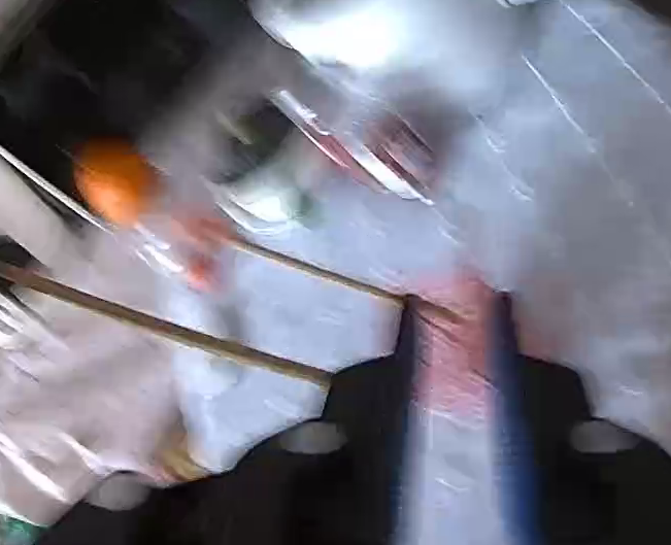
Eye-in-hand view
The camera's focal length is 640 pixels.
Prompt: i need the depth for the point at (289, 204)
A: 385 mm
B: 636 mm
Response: B

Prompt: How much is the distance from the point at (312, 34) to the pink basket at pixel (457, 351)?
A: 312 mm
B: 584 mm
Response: A

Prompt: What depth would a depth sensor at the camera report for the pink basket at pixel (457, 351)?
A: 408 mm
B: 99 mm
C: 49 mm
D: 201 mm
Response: A

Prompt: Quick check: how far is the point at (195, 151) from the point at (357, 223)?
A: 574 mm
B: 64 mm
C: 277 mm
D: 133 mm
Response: C

